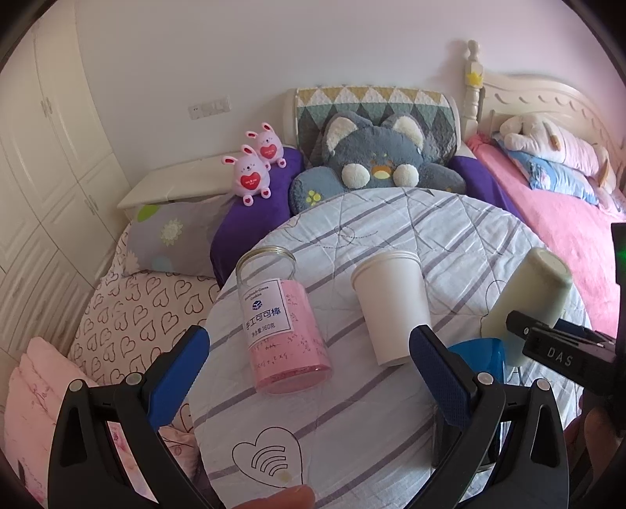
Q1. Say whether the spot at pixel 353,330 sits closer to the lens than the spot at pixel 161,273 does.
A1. yes

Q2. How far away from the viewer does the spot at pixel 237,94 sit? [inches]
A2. 37.4

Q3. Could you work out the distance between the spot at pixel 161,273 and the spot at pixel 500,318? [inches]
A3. 43.4

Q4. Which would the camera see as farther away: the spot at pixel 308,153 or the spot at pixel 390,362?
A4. spot at pixel 308,153

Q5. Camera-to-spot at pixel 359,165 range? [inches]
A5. 29.9

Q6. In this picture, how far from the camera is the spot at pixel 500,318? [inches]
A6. 6.6

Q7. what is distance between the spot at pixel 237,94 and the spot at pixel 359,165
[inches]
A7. 29.0

